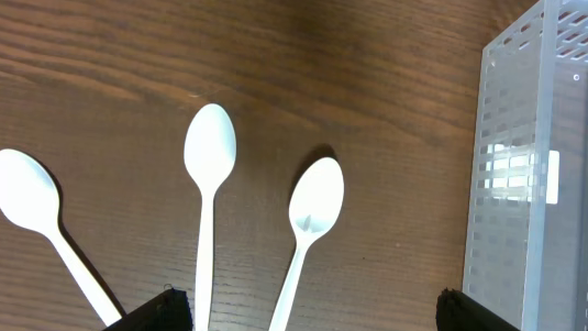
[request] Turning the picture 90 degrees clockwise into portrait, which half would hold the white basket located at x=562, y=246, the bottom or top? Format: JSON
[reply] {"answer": "bottom"}
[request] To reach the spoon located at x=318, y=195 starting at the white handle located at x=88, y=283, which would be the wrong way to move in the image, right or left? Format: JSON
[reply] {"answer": "left"}
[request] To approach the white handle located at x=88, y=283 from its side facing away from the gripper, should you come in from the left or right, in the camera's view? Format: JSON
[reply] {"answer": "left"}
